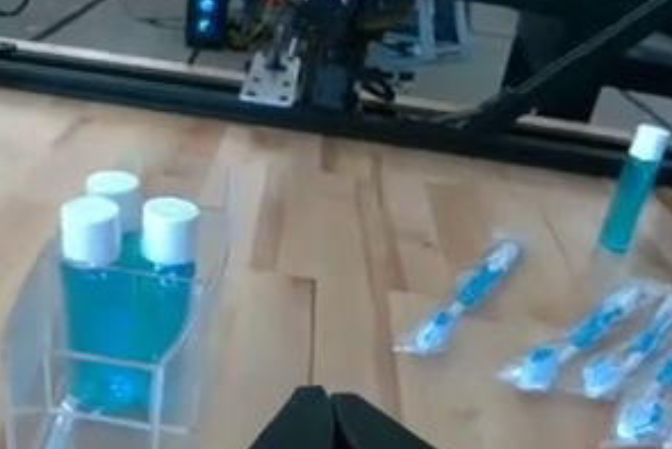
What gripper opening do I need for the white cap at (89, 231), in centimeters?
around 2.1 cm

Which is further into the scene, the small blue bottle at (652, 137) or the white cap at (89, 231)?
the small blue bottle

